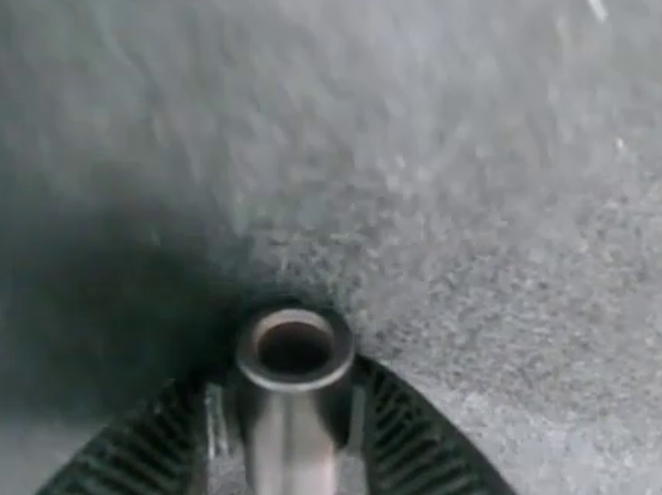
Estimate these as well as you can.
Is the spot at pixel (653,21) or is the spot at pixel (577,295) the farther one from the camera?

the spot at pixel (577,295)

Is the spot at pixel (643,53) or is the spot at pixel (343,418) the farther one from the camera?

the spot at pixel (343,418)

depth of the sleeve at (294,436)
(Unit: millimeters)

~113 mm

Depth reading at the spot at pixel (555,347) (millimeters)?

~129 mm

